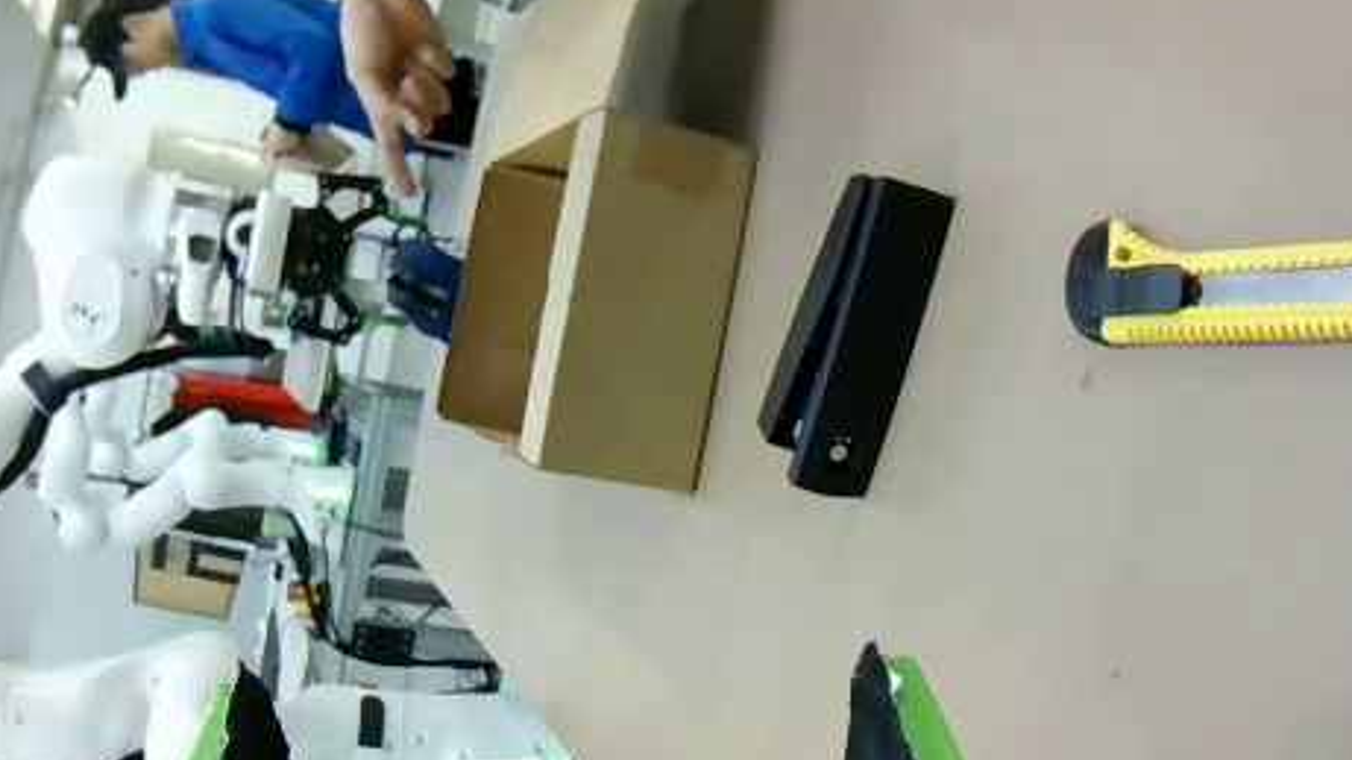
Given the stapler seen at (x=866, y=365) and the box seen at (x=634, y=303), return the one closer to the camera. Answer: The stapler
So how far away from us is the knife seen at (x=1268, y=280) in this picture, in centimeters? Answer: 23.2 centimeters
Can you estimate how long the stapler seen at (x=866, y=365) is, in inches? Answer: 4.8 inches
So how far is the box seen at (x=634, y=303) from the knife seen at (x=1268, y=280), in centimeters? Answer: 32.4 centimeters
